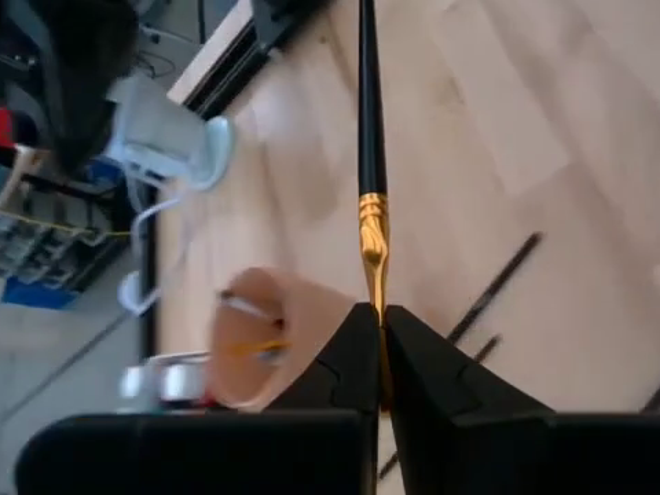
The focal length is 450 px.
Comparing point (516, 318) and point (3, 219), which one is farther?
point (3, 219)

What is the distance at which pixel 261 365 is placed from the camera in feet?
0.908

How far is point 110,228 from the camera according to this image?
2886 mm

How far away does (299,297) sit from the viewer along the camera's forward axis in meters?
0.249

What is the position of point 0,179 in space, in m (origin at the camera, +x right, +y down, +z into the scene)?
(-1.686, -0.348, 2.300)

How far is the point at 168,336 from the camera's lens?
0.571 m

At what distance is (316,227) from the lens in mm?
420

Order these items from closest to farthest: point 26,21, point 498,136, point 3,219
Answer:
1. point 26,21
2. point 498,136
3. point 3,219

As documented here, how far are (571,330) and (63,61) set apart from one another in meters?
0.309

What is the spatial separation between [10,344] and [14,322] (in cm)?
22.5

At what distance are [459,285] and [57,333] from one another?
4.097 metres

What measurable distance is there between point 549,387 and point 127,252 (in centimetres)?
315.9

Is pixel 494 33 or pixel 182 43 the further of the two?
pixel 182 43

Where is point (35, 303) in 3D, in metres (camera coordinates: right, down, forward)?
(-2.322, 0.439, 3.526)

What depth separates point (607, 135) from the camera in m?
0.258

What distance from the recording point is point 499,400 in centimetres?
6.0

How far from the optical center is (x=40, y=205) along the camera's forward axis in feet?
8.732

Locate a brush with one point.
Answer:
[367, 165]
